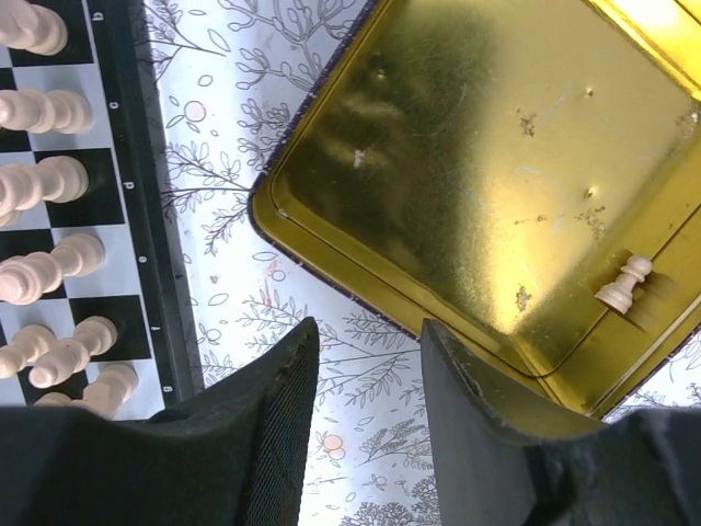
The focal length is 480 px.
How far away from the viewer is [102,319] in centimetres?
21.4

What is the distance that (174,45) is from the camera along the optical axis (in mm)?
201

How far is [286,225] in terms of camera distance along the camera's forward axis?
0.203 m

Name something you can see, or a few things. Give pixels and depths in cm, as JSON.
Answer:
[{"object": "gold tin", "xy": [475, 164], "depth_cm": 21.1}]

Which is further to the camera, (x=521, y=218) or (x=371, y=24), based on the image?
(x=521, y=218)

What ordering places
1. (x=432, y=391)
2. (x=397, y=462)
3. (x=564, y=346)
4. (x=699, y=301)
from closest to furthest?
(x=432, y=391) → (x=699, y=301) → (x=564, y=346) → (x=397, y=462)

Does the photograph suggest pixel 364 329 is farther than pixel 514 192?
Yes

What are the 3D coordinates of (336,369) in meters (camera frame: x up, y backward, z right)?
(-0.054, -0.242, -0.007)

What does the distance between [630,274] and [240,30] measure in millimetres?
203

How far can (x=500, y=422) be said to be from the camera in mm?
67

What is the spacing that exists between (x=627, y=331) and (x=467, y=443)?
6.53 inches

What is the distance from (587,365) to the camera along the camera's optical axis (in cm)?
21.2

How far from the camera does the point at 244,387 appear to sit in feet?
0.291

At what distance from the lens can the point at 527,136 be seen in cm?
20.8

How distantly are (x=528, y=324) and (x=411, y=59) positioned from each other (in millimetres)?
137

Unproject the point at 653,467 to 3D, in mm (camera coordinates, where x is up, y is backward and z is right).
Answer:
(-14, -31, 21)

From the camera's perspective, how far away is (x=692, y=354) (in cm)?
23.9

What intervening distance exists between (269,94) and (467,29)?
3.46 inches
